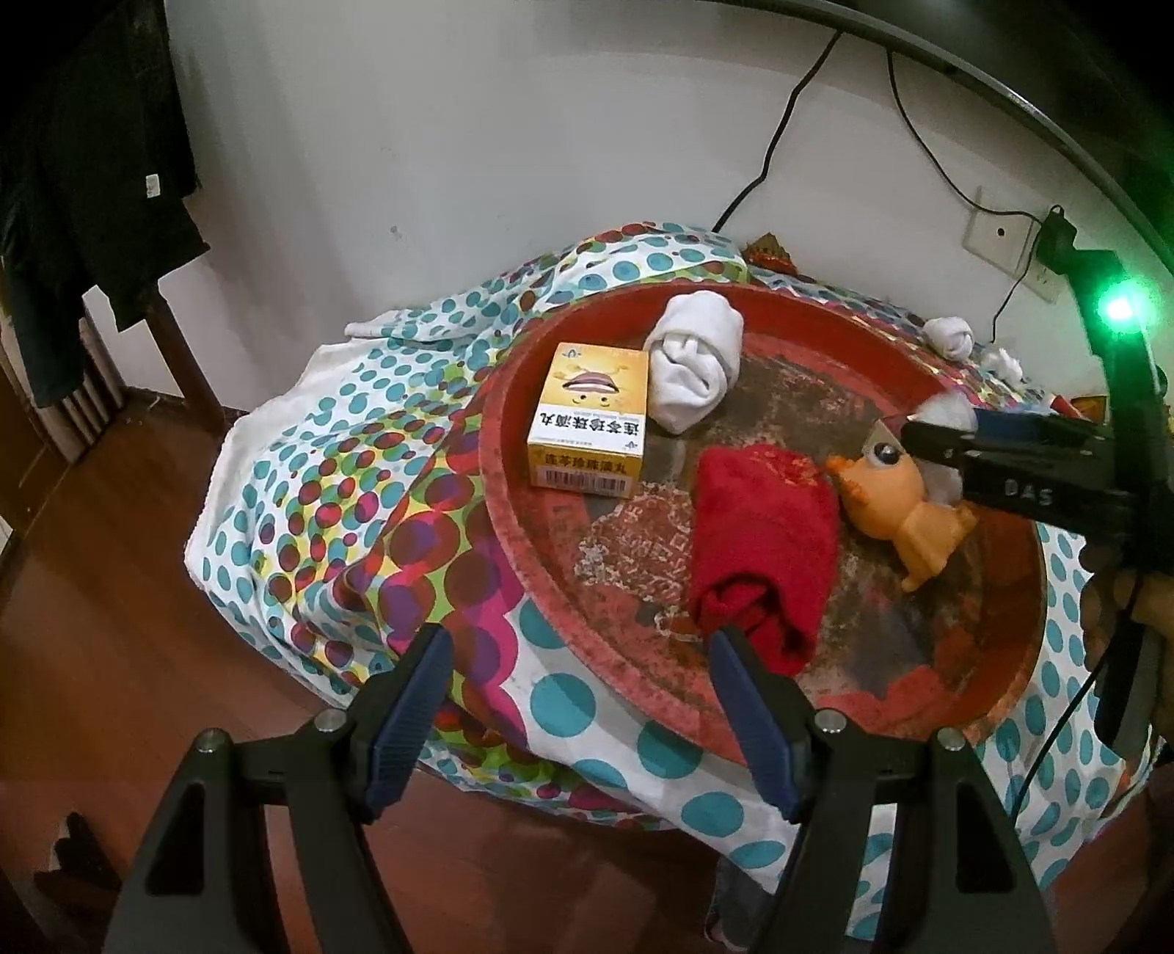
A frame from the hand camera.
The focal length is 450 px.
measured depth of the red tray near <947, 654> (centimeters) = 15.5
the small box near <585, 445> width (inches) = 2.0
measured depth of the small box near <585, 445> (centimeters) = 18.9
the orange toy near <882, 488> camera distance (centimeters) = 17.0
